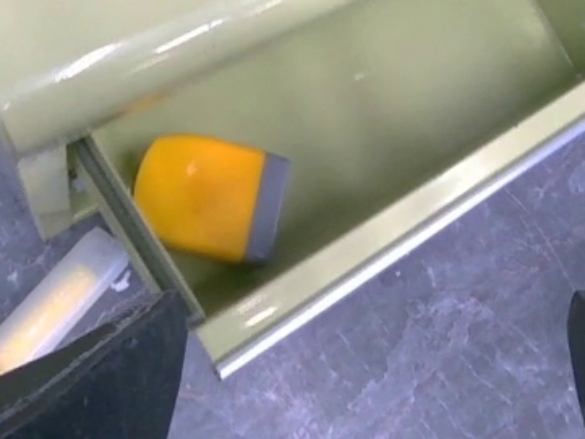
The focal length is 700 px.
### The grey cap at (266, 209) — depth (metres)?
about 0.261 m

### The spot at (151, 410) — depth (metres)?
about 0.132 m

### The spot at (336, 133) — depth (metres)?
about 0.305 m

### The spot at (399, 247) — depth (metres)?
about 0.241 m

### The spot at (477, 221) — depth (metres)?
about 0.402 m

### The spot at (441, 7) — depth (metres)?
about 0.327 m

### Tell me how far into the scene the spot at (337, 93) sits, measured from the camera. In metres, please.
about 0.307 m

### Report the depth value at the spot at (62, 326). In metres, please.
about 0.324 m

